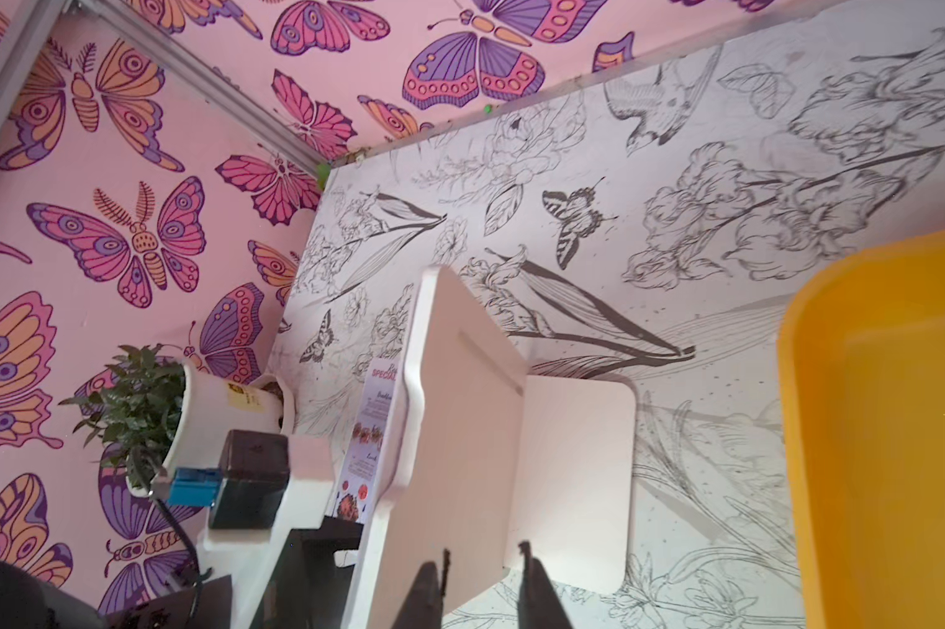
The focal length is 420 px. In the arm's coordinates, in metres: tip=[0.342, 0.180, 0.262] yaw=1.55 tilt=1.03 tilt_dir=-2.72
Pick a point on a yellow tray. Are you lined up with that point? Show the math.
Yellow tray: at (932, 340)
Spot straight below the gripper: (697, 563)
Gap right in the image: about 0.147 m
Gap up in the image: about 0.112 m
Image right, in the arm's axes = (cos(yaw), sin(yaw)) = (cos(1.55), sin(1.55)) = (0.021, 1.000)
Image up, in the arm's axes = (-sin(yaw), cos(yaw)) = (-1.000, 0.021)
Move = gap right * image right + gap up * image up = 0.147 * (0.021, 1.000) + 0.112 * (-1.000, 0.021) = (-0.109, 0.149) m
New position = tip + move = (0.342, 0.180) + (-0.109, 0.149) = (0.233, 0.329) m
Distance to move = sqrt((-0.109)^2 + 0.149^2) = 0.185 m
Lined up (within 0.02 m)? 0.185 >= 0.02, so no
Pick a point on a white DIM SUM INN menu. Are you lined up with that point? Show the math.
White DIM SUM INN menu: at (357, 477)
Spot straight below the gripper: (697, 563)
Gap right in the image: about -0.356 m
Gap up in the image: about 0.079 m
Image right, in the arm's axes = (cos(yaw), sin(yaw)) = (cos(1.55), sin(1.55)) = (0.021, 1.000)
Image up, in the arm's axes = (-sin(yaw), cos(yaw)) = (-1.000, 0.021)
Move = gap right * image right + gap up * image up = -0.356 * (0.021, 1.000) + 0.079 * (-1.000, 0.021) = (-0.086, -0.354) m
New position = tip + move = (0.342, 0.180) + (-0.086, -0.354) = (0.256, -0.174) m
Distance to move = sqrt((-0.086)^2 + (-0.354)^2) = 0.364 m
Lined up (within 0.02 m)? 0.364 >= 0.02, so no
